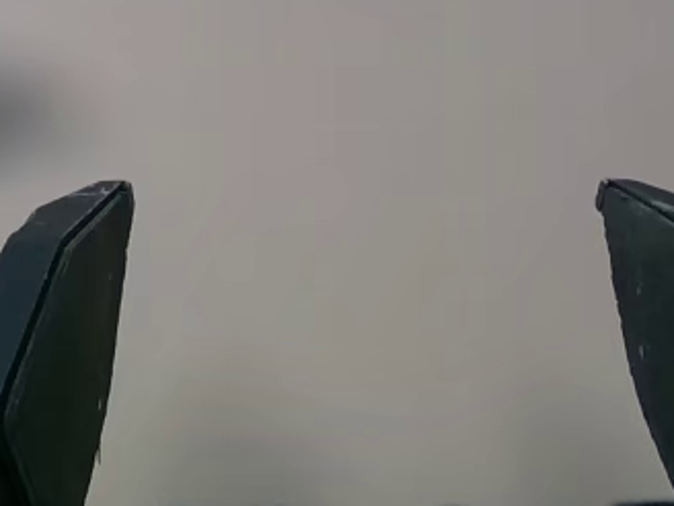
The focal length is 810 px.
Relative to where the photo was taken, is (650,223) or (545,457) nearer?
(650,223)

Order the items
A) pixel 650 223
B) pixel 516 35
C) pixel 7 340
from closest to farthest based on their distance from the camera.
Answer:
pixel 7 340 → pixel 650 223 → pixel 516 35

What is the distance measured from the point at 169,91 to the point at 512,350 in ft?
0.404

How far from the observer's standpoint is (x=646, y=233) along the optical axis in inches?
4.17

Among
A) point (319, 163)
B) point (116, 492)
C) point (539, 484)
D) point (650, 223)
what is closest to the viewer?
point (650, 223)

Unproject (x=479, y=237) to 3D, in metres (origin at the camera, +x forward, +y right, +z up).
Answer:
(0.233, 0.040, 0.005)

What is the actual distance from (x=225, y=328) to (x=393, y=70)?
0.112 m

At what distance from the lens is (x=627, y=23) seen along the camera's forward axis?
309mm

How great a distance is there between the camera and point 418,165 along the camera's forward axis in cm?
24.4

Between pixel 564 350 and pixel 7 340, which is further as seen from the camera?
pixel 564 350

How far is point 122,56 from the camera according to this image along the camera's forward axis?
0.799 feet

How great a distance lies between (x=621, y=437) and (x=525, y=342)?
32 mm

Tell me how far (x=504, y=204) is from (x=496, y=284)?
0.029 metres

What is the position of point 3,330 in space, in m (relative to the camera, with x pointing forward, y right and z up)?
(0.082, -0.034, -0.008)

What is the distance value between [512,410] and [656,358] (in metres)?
0.104

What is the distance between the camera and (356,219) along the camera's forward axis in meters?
0.228

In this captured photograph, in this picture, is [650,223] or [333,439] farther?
[333,439]

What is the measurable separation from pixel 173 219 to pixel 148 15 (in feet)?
0.268

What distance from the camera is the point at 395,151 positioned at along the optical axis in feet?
0.805

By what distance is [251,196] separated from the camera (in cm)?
22.5

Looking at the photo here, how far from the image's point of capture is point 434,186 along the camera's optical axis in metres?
0.241

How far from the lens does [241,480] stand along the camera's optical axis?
18.1 cm

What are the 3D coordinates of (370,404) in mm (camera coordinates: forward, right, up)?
(198, 8, -35)
